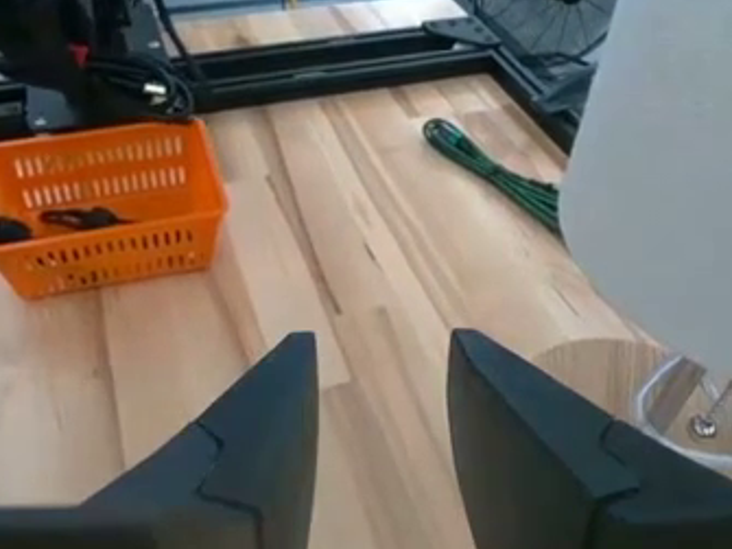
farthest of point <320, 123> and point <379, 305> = Point <320, 123>.
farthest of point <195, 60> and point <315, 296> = Point <195, 60>.
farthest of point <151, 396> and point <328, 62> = Point <328, 62>.
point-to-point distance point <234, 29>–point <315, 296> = 38.4cm.
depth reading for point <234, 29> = 72.2cm.
